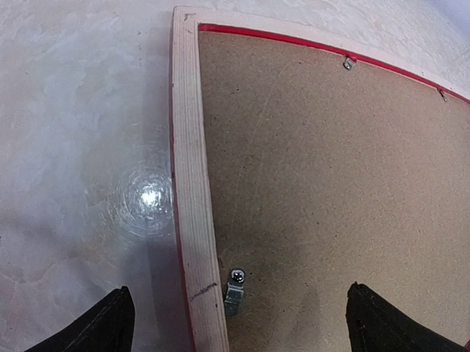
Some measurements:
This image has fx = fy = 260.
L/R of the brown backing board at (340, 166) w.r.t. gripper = right
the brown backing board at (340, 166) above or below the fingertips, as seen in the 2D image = above
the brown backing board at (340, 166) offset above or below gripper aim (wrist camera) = up: 3 centimetres
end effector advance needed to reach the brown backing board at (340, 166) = 7 centimetres
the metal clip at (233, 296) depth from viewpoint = 12 centimetres
